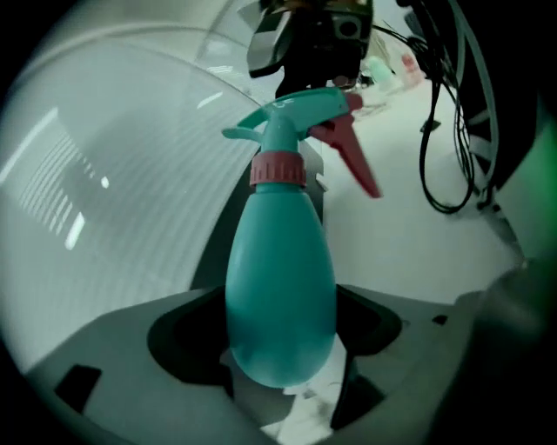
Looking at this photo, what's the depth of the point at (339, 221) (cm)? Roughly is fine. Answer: about 32 cm
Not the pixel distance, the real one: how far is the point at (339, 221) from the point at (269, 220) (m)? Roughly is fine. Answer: about 0.31 m
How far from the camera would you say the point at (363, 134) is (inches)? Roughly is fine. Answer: about 15 in
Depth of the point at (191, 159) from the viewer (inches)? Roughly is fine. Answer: about 9 in
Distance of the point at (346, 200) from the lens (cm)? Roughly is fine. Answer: about 33 cm
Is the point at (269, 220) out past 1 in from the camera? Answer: yes
